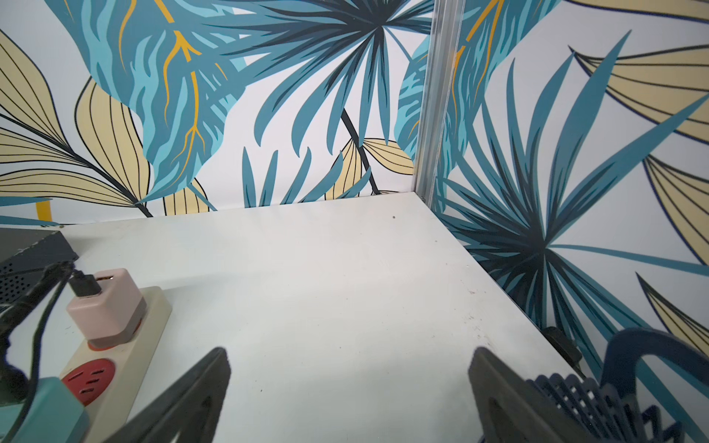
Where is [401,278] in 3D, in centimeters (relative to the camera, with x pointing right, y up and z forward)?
(6.7, -7.1, 31.3)

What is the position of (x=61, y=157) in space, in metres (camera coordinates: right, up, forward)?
(-0.453, 0.088, 0.390)

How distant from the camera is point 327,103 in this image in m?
0.44

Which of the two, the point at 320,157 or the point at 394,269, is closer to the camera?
the point at 394,269

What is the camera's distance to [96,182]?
41.7cm

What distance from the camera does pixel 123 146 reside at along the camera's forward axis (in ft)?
1.32

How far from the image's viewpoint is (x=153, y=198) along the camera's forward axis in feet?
1.47

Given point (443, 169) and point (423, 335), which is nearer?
point (423, 335)

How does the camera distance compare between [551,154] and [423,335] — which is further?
[551,154]

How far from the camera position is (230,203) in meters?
0.48

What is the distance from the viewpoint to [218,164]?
44.7 cm

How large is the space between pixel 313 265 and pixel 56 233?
0.33 metres

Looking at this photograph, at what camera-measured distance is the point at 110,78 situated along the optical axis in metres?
0.36

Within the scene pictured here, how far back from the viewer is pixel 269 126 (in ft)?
1.43

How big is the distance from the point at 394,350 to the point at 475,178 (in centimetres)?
28.3

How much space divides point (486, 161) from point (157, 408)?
1.354 feet

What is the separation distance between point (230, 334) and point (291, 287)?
0.08 meters

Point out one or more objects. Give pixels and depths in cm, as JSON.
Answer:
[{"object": "pink cube charger", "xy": [105, 306], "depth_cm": 19.1}]
